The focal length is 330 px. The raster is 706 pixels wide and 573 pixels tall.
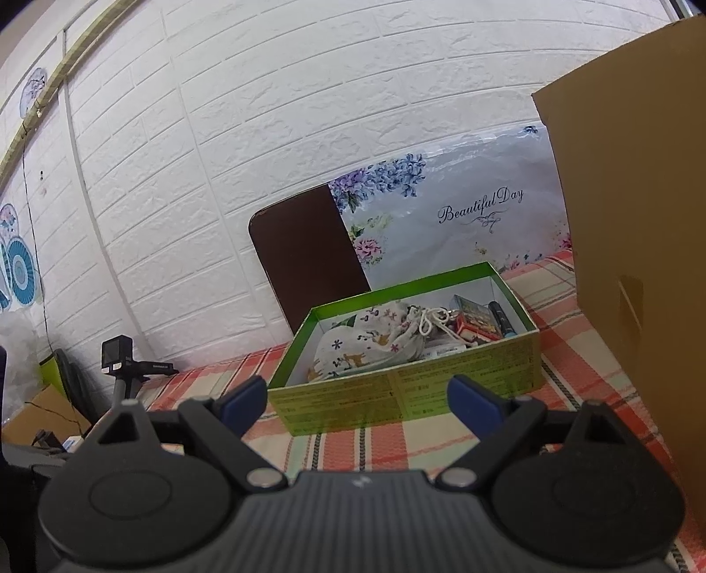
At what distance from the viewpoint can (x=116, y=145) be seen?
1.571ft

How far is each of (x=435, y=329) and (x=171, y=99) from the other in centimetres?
61.7

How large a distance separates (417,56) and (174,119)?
0.458 metres

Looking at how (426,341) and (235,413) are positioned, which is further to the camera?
(426,341)

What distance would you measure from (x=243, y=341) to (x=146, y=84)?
583 millimetres

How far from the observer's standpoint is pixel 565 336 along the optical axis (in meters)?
0.315

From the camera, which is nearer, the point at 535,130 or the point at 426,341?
the point at 426,341

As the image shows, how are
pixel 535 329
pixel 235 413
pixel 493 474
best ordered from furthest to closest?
pixel 535 329 > pixel 235 413 > pixel 493 474

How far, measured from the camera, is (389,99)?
0.473 m

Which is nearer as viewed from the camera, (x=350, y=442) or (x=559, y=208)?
(x=350, y=442)

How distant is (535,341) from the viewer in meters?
0.249

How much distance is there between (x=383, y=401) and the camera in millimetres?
292

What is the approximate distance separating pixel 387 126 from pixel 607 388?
49.0 centimetres

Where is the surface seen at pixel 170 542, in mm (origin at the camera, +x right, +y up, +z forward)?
(-28, -35, 32)

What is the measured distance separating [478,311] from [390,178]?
0.855 ft

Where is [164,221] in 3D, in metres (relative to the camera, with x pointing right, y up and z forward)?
(-0.382, 0.159, 0.540)

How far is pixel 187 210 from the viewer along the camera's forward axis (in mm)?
535

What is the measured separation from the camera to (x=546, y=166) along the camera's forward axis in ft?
1.576

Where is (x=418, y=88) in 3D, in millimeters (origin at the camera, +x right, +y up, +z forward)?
(95, 366, 465)

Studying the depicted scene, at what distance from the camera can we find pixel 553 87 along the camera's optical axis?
20.8cm

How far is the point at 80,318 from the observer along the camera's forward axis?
61.0 centimetres

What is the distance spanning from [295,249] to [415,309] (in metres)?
0.292

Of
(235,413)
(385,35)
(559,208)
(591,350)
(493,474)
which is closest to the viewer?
(493,474)
